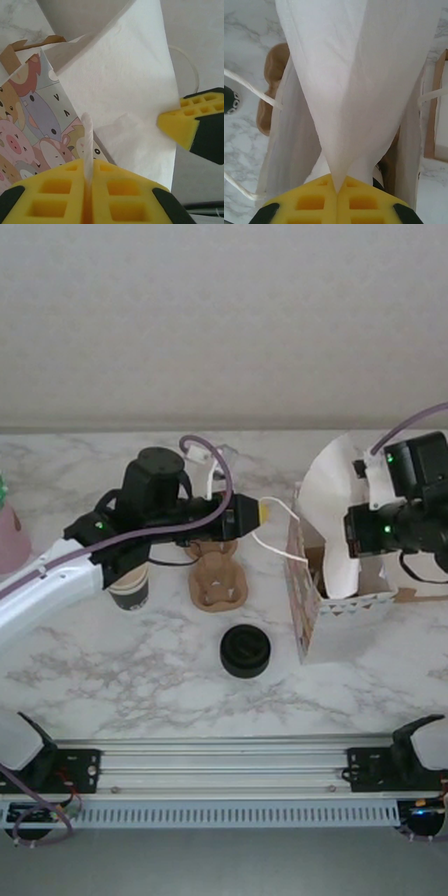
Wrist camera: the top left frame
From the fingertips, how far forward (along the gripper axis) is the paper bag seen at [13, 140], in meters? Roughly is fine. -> 0.10 meters
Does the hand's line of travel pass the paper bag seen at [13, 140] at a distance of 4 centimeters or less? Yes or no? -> no
